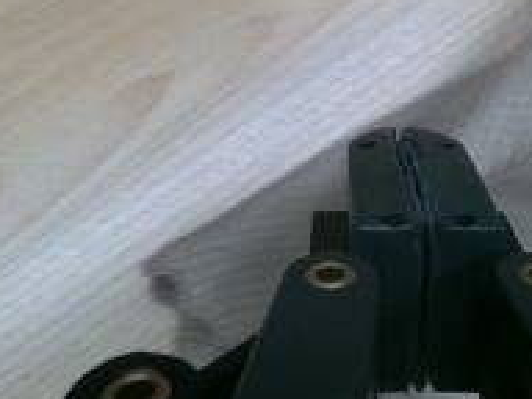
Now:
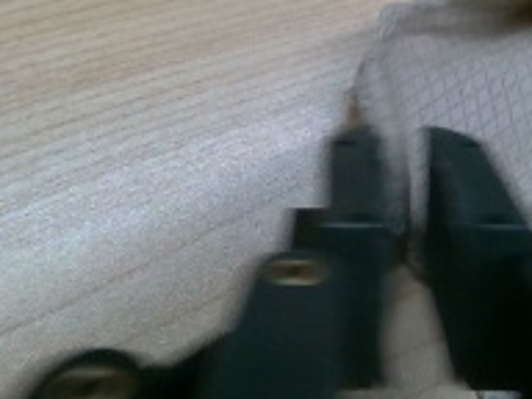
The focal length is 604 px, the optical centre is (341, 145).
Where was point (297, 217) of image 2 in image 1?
on the gripper
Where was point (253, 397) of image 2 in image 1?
on the gripper
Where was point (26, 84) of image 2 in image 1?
out of view
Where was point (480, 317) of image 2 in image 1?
on the gripper
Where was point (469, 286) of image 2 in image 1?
on the gripper
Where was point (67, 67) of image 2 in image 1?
out of view
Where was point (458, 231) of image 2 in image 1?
on the gripper
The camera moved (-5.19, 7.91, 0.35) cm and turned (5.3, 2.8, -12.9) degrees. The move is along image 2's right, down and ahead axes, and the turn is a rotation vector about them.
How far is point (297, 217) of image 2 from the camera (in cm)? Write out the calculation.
In image 1: it moves with the camera, so can't triangulate
Estimated depth ≈ 10.3 cm
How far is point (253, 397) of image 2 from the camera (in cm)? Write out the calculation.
In image 1: it moves with the camera, so can't triangulate
Estimated depth ≈ 5.3 cm
